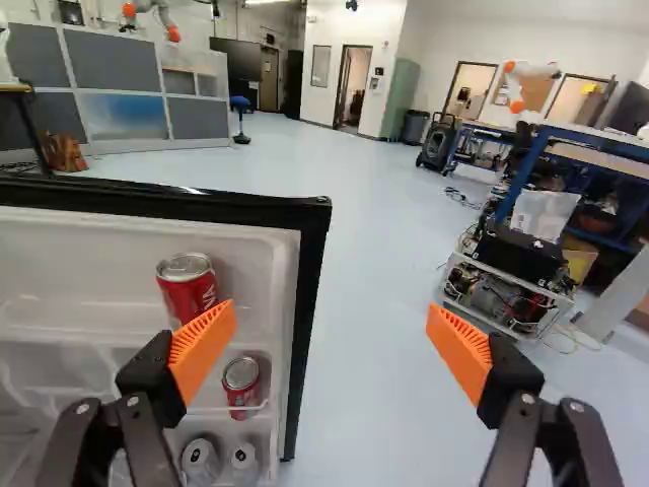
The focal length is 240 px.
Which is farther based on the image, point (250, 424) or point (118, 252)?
point (250, 424)

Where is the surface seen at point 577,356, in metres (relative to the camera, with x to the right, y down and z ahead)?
(1.252, 0.532, 1.224)

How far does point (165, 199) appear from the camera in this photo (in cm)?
25.8

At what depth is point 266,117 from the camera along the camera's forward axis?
7.74 metres

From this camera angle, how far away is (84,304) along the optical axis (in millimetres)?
313

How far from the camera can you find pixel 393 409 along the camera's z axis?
35.37 inches

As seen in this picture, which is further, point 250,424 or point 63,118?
point 63,118

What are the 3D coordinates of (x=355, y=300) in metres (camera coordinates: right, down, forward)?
(0.115, 0.266, 1.371)

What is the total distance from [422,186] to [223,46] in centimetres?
758.0

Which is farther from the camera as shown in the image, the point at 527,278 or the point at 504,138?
the point at 504,138

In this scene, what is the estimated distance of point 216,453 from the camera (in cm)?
56.7

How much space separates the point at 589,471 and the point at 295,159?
4148mm

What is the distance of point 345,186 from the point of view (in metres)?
3.09

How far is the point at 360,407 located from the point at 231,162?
328.1 cm

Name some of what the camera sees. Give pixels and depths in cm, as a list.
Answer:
- red can (188, 289): 26.0 cm

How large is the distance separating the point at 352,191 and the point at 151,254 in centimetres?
281.4

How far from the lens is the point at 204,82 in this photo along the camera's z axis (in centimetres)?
322.4

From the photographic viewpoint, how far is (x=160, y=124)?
308.6 cm
